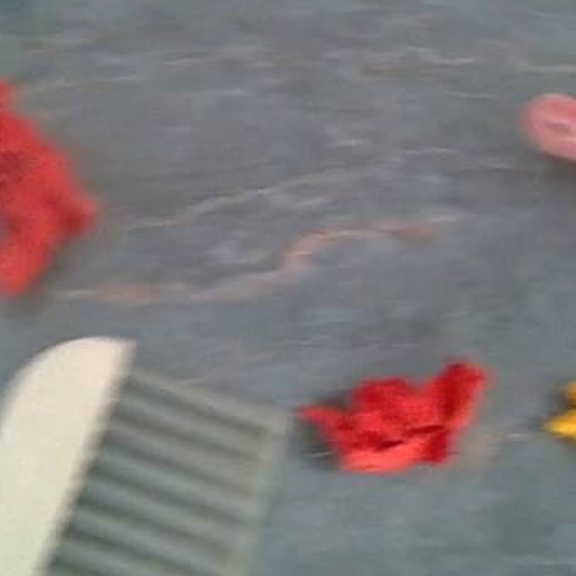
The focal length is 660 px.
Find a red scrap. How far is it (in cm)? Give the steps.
Location: (398, 416)
Edges: (324, 438), (477, 406)
Size in pixels = sqrt((477 - 324)^2 + (438 - 406)^2) = 156 px
True size: about 6.1 cm
Depth = focal length * true size / size in pixels = 660 * 6.1 / 156 = 25.8 cm
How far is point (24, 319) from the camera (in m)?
0.246
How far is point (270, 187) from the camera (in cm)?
29.6
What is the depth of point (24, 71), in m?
0.281
